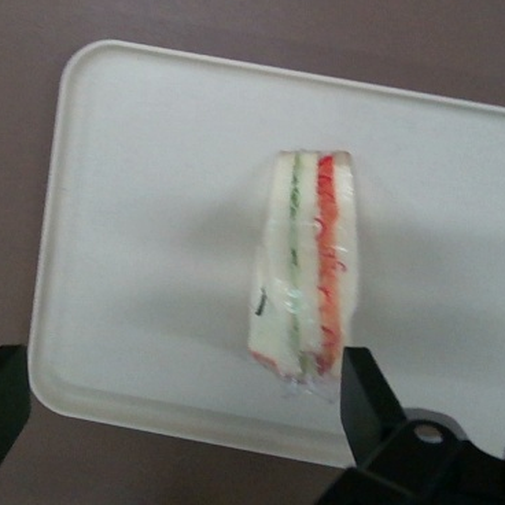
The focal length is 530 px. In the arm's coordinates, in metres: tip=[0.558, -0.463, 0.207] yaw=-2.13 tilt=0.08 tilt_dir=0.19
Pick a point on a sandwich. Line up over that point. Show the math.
Sandwich: at (305, 265)
Going straight down, the gripper lands at: (225, 228)
Error right in the picture ≈ 0.050 m
Error up in the picture ≈ -0.014 m
Picture right, in the arm's axes = (cos(yaw), sin(yaw)) = (cos(-2.13), sin(-2.13)) = (-0.531, -0.848)
Picture up, in the arm's axes = (-sin(yaw), cos(yaw)) = (0.848, -0.531)
Move = error right · picture right + error up · picture up = 0.050 · (-0.531, -0.848) + (-0.014) · (0.848, -0.531) = (-0.038, -0.035) m
Goal = tip + move = (0.558, -0.463) + (-0.038, -0.035) = (0.520, -0.498) m
Length of the move = √((-0.038)² + (-0.035)²) = 0.052 m
Lined up before the move (within 0.02 m)? 0.052 ≥ 0.02, so no
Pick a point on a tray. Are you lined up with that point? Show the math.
Tray: at (143, 231)
Going straight down, the gripper lands at: (225, 228)
Error right in the picture ≈ -0.056 m
Error up in the picture ≈ -0.002 m
Picture right, in the arm's axes = (cos(yaw), sin(yaw)) = (cos(-2.13), sin(-2.13)) = (-0.531, -0.848)
Picture up, in the arm's axes = (-sin(yaw), cos(yaw)) = (0.848, -0.531)
Move = error right · picture right + error up · picture up = -0.056 · (-0.531, -0.848) + (-0.002) · (0.848, -0.531) = (0.028, 0.049) m
Goal = tip + move = (0.558, -0.463) + (0.028, 0.049) = (0.586, -0.414) m
Length of the move = √(0.028² + 0.049²) = 0.056 m
Lined up (within 0.02 m)? 0.056 ≥ 0.02, so no
